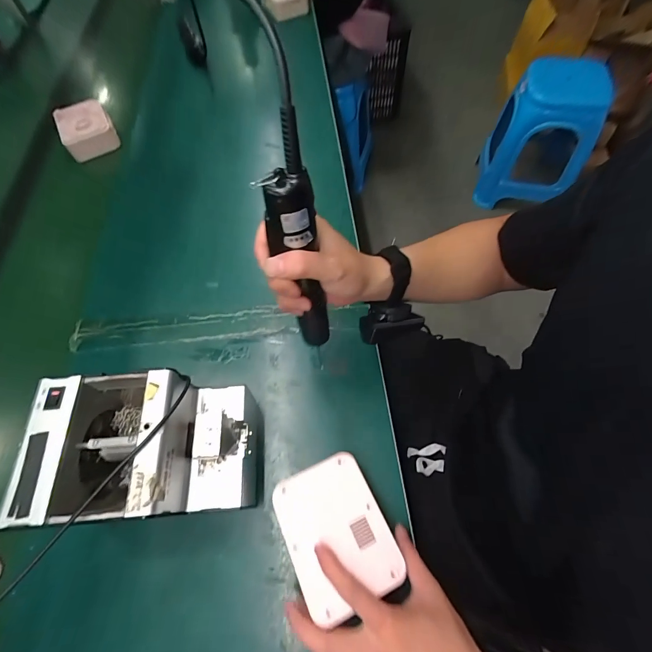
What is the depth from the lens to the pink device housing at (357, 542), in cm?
33.9
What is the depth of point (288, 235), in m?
0.29
